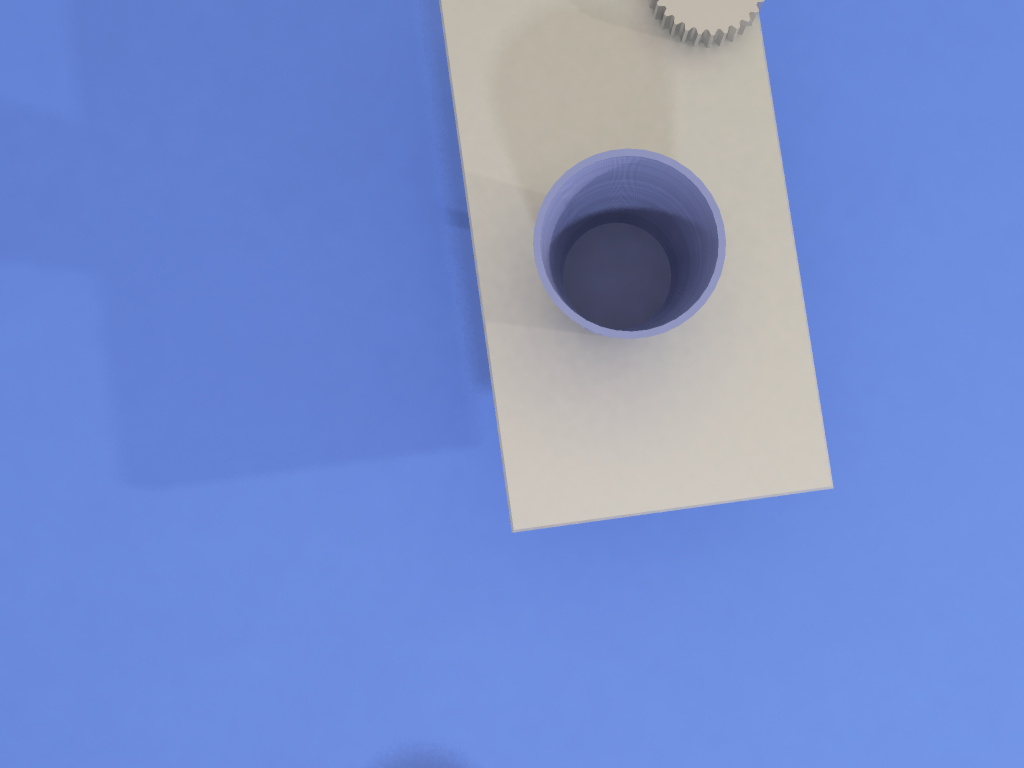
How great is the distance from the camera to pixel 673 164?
2.303ft

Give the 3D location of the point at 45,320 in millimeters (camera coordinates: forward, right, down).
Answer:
(866, -233, -32)

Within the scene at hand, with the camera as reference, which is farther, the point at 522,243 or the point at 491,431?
the point at 491,431

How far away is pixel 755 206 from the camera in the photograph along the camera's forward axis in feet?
2.571

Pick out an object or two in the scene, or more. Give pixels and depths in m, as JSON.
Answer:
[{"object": "cup", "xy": [629, 243], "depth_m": 0.777}]

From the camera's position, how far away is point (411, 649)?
0.849m

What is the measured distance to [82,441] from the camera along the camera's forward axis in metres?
0.859

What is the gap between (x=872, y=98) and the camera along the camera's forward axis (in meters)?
0.880

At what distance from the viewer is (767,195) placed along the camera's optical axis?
0.784 metres

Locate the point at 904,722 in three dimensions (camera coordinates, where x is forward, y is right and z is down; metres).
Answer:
(0.846, 0.192, 0.165)

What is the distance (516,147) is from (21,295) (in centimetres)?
26.8

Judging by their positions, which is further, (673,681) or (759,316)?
(673,681)

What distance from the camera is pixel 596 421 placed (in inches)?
30.43

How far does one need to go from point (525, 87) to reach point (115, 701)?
35.7cm

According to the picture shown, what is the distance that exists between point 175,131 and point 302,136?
6.4cm

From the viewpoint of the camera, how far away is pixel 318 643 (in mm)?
849

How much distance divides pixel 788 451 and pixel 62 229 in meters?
0.379

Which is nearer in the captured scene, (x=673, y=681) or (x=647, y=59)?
(x=647, y=59)
